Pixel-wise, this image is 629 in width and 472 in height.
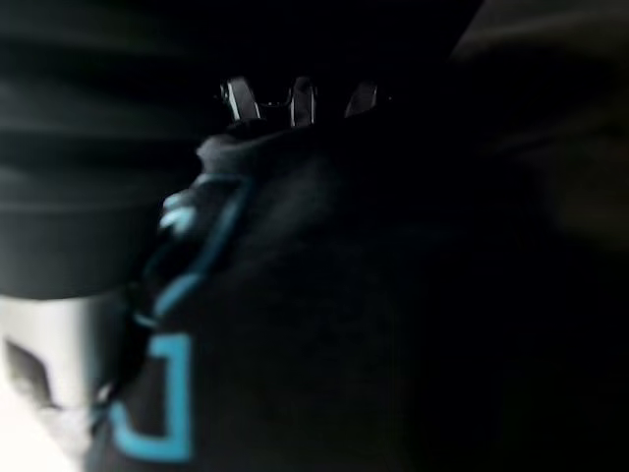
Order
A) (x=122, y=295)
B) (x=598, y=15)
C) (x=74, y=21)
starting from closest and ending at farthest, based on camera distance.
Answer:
1. (x=74, y=21)
2. (x=122, y=295)
3. (x=598, y=15)

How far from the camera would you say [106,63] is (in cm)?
7.2

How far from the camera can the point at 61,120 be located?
0.078 metres

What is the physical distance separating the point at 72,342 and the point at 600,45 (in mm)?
232

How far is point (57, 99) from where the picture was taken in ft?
0.242

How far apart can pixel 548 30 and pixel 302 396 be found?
185 mm

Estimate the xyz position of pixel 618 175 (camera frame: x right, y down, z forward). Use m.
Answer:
(0.121, -0.028, 0.113)

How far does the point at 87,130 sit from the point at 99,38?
0.085ft

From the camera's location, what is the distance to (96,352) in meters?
0.081

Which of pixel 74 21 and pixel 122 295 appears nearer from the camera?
pixel 74 21

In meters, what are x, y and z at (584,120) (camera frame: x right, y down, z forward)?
(0.116, -0.053, 0.123)

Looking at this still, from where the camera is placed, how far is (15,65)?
6.2cm

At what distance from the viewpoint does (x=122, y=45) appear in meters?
0.069

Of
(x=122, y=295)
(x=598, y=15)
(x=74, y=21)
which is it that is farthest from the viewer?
(x=598, y=15)

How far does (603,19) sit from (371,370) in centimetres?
17.8

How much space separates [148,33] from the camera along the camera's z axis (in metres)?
0.070

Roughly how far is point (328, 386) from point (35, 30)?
10.5cm

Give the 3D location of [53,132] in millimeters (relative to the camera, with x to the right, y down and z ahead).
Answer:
(-69, -31, 80)

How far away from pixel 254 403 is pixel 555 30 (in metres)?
0.195

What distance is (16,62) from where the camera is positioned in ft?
0.203

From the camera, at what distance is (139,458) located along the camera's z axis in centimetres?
9.6

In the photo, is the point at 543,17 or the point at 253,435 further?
the point at 543,17
